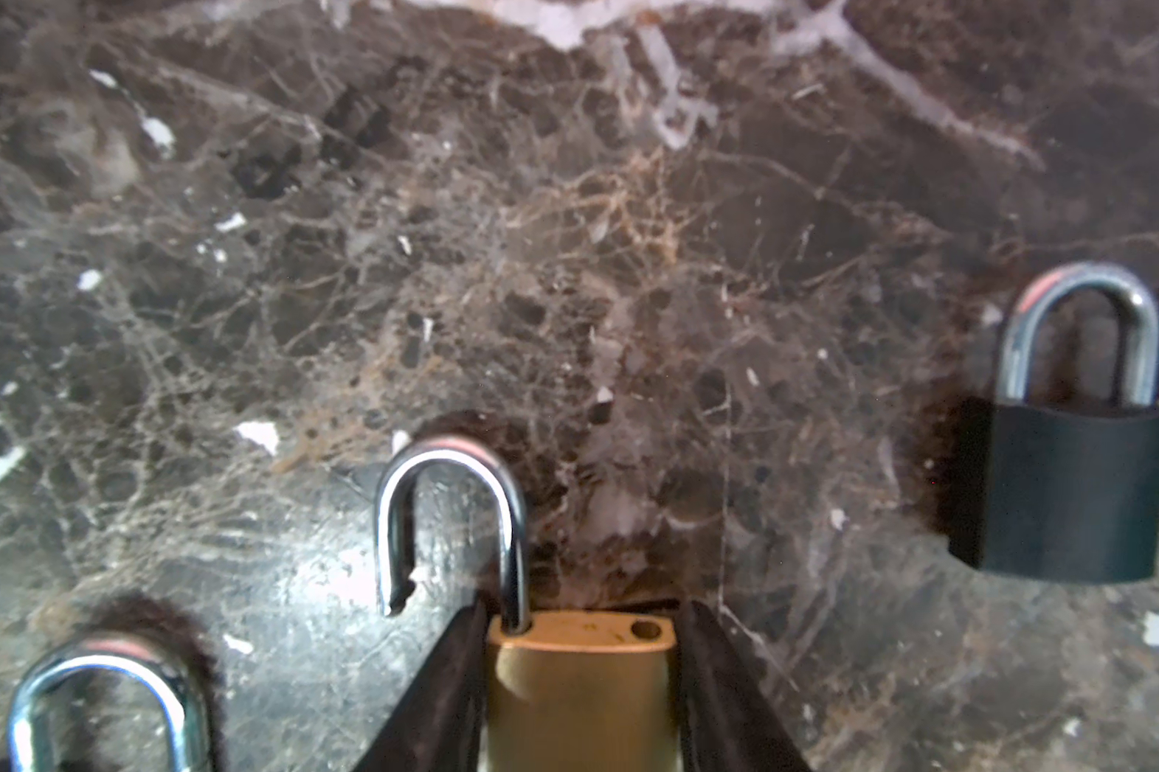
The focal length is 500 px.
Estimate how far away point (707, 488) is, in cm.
9.5
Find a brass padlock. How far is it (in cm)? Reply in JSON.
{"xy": [584, 703], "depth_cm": 8.2}
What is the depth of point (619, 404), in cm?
9.3
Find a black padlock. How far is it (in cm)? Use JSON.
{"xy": [1061, 473], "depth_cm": 8.2}
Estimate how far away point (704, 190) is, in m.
0.090
